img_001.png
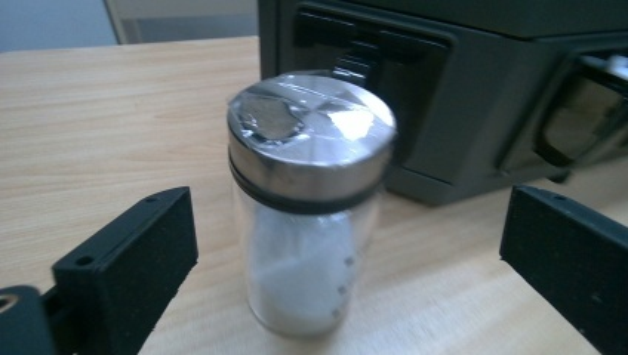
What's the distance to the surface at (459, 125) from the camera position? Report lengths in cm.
15.5
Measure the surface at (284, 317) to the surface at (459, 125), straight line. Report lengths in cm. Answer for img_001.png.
11.9
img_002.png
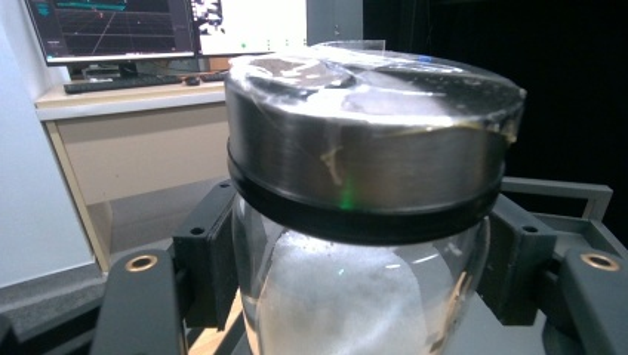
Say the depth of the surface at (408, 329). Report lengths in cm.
6.4
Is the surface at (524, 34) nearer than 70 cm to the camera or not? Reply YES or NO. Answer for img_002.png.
NO
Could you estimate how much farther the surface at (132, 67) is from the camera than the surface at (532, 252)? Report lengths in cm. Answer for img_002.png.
139.9
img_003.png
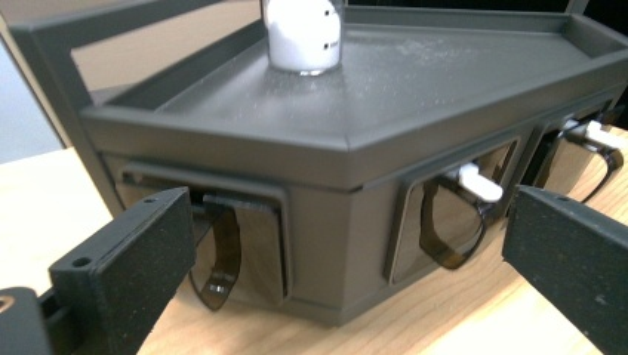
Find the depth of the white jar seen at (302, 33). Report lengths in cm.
20.9
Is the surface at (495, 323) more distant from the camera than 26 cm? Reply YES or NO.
NO
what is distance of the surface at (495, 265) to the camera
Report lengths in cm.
21.3
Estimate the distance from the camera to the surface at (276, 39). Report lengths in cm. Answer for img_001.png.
16.7
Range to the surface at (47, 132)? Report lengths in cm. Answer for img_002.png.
109.8
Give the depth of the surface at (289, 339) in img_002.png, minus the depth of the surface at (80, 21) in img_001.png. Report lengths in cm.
-108.2
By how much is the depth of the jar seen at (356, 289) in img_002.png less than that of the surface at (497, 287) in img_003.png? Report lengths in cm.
14.0
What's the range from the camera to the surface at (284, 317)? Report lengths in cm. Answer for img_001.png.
12.7
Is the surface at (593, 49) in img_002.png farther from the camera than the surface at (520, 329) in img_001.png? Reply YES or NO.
YES
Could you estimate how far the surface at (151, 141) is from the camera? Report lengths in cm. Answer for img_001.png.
23.0
